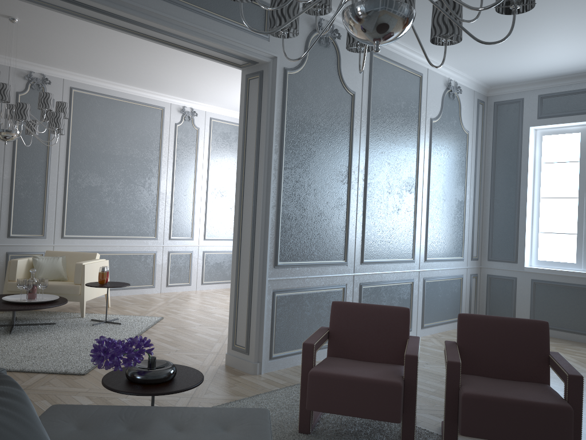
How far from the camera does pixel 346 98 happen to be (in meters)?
4.15

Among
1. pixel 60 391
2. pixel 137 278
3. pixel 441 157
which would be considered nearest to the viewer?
pixel 60 391

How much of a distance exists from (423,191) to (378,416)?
3.06 meters

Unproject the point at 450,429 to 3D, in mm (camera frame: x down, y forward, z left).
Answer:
(1005, 2339, -727)

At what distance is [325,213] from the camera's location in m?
4.00

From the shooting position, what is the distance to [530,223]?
223 inches

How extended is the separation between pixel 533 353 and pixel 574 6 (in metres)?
2.61

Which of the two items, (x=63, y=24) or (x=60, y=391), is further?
(x=63, y=24)

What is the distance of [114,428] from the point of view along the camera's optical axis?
5.47 feet

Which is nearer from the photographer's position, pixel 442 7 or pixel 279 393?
pixel 442 7

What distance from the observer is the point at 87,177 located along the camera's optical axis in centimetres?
633

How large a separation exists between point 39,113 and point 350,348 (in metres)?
4.88

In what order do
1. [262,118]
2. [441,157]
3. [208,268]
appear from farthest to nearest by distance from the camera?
1. [208,268]
2. [441,157]
3. [262,118]

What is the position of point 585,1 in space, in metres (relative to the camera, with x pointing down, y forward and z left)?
(-1.49, 3.62, -2.08)

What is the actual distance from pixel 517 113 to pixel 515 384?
4064 mm

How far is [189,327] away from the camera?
194 inches

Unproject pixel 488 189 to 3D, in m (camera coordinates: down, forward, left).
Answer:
(-0.25, 5.91, -2.28)

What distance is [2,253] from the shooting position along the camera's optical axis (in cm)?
567

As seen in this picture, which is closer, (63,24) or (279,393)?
(279,393)

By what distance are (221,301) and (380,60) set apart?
373 cm

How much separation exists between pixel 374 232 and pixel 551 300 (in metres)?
2.33

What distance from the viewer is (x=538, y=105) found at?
5.55m

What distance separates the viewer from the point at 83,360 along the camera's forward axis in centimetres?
363
